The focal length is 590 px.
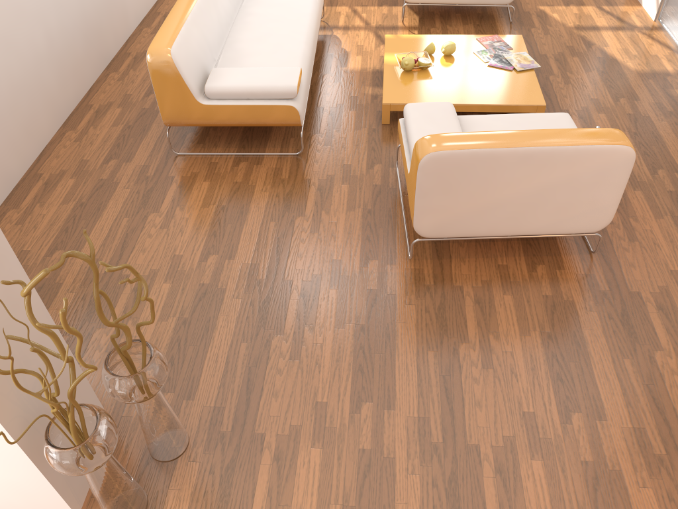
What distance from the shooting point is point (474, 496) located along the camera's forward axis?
6.66 ft

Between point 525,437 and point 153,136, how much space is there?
2.83 meters

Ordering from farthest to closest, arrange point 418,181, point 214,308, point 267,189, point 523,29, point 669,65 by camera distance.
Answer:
point 523,29 → point 669,65 → point 267,189 → point 214,308 → point 418,181

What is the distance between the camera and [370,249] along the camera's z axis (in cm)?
293

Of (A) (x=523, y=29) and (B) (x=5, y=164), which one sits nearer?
(B) (x=5, y=164)

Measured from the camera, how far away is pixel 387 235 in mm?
3006

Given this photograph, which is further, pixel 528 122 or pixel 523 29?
pixel 523 29

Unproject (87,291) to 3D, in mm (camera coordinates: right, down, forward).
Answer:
(-1196, 174, 2788)

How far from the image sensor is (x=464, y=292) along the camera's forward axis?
2.71 m

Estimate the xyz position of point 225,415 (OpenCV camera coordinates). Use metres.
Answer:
(-0.44, 0.63, 2.29)

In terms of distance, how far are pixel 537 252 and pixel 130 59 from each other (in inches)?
134

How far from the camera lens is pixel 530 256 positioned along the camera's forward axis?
2864 millimetres

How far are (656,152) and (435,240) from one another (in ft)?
5.49

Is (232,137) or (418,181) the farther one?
(232,137)

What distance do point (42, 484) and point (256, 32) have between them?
3.08 metres

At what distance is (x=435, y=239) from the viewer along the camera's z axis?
2.74 metres

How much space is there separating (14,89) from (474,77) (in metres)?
2.80

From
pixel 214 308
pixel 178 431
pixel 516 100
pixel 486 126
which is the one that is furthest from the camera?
pixel 516 100

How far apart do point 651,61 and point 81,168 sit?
13.1 feet

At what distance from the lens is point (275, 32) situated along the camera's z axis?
3955 millimetres

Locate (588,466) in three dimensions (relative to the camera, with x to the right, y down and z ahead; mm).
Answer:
(892, 755, 2096)

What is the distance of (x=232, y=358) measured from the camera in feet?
8.14

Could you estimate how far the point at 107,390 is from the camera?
5.98ft
